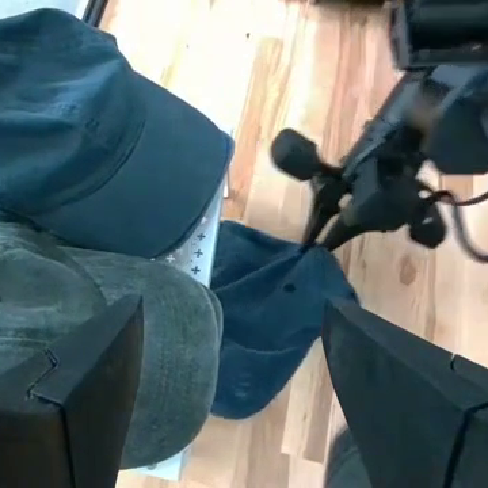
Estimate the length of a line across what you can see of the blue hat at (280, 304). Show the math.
True span ≈ 18.1 cm
Endpoints: (263, 407), (291, 242)
Span in the image = √((291 - 263)² + (407 - 242)²) = 167 px
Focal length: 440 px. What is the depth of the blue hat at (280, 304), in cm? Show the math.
Distance from the camera = focal length · true span / span in the image = 440 · 18.1 / 167 = 47.7 cm
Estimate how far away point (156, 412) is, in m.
0.307
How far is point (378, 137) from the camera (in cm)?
39.1
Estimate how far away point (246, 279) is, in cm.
47.4
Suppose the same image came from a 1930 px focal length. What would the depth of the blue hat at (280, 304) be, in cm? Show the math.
Distance from the camera = focal length · true span / span in the image = 1930 · 18.1 / 167 = 209.2 cm
